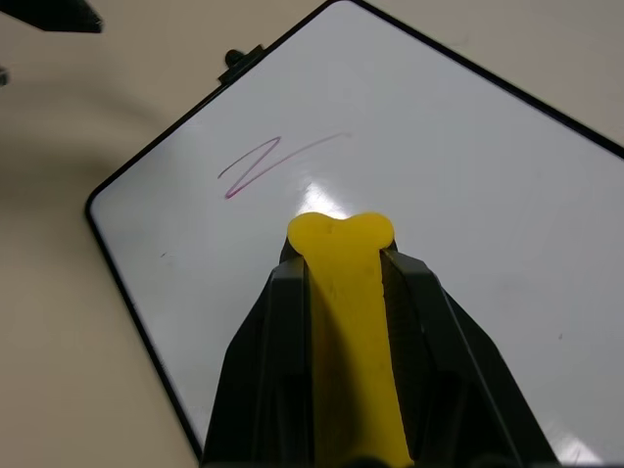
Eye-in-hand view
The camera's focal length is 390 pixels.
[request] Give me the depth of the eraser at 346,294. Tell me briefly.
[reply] The camera is separated from the eraser at 346,294 by 9.6 centimetres.
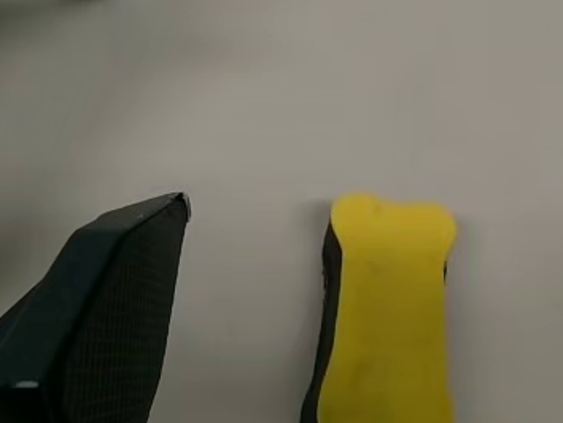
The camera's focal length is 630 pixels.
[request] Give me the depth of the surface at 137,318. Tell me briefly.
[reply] The camera is separated from the surface at 137,318 by 8.1 centimetres.
